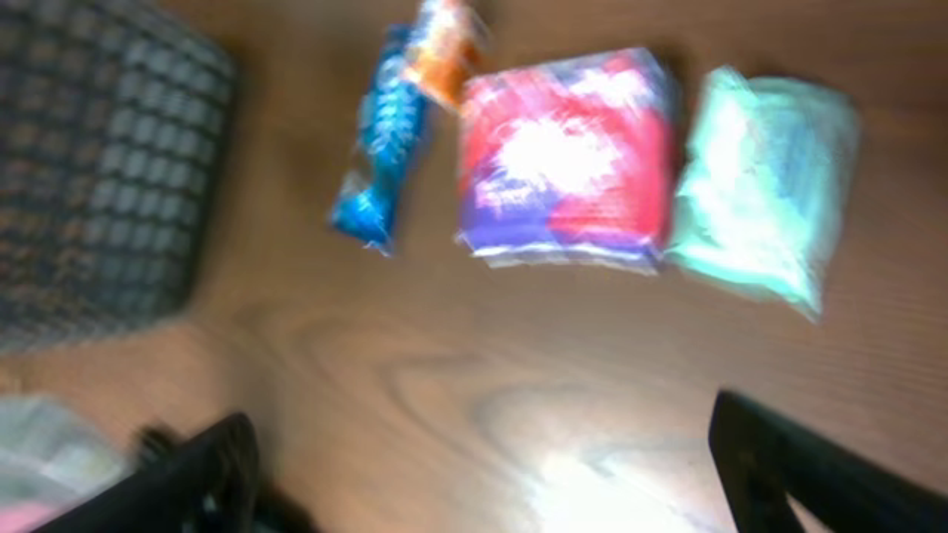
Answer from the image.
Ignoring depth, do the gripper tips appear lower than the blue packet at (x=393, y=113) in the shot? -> yes
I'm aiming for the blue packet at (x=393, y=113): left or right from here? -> left
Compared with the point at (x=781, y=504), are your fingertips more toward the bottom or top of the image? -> top
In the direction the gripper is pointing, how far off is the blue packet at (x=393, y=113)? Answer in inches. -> 13.8 inches
